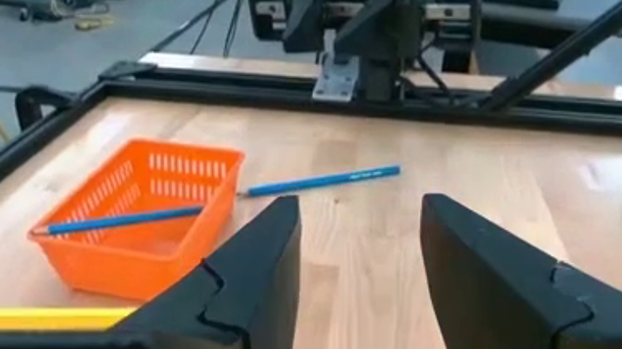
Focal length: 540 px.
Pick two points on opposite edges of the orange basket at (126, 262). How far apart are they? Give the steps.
Real size ≈ 16.5 cm
Opposite edges: (70, 285), (223, 149)
Size in the image = √((223 - 70)² + (285 - 149)²) = 205 px
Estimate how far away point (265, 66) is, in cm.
79.9
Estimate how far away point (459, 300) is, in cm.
8.5
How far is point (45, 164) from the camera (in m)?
0.567
